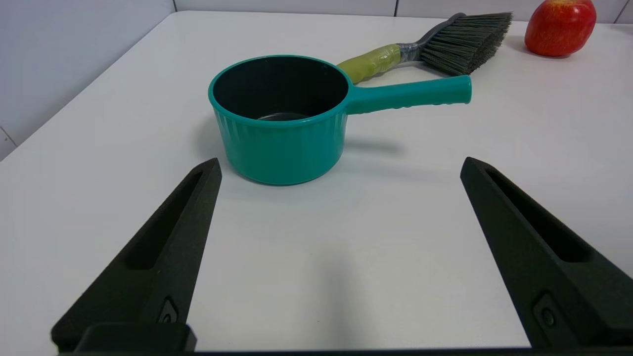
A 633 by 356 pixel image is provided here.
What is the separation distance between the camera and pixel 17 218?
23.1 centimetres

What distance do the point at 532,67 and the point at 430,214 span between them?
0.344 meters

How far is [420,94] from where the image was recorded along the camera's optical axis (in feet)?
0.750

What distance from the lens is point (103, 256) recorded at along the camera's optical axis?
20.8 cm

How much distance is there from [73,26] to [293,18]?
335mm

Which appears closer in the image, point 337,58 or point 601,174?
point 601,174

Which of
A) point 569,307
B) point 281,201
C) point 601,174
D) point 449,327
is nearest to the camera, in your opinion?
point 569,307

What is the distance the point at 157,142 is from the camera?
301 millimetres

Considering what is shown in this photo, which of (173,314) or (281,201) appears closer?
(173,314)

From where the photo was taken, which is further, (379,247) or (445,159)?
(445,159)

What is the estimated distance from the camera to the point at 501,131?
1.055ft

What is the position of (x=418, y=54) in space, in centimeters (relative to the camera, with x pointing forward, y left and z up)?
(41.9, -12.8, 16.9)

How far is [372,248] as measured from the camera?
0.216m

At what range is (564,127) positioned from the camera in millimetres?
329

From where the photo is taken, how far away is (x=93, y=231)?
0.223m

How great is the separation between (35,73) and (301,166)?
0.997 feet

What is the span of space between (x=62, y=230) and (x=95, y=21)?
31.6 cm

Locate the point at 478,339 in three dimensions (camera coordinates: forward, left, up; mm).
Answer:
(172, -86, -86)

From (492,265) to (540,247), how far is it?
5.71 inches

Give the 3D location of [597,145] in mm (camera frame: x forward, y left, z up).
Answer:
(306, -267, 36)

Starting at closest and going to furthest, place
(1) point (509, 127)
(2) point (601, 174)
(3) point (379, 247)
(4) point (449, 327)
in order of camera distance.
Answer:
(4) point (449, 327) → (3) point (379, 247) → (2) point (601, 174) → (1) point (509, 127)

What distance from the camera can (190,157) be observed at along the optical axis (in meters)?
0.286

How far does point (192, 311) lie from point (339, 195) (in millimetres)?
131
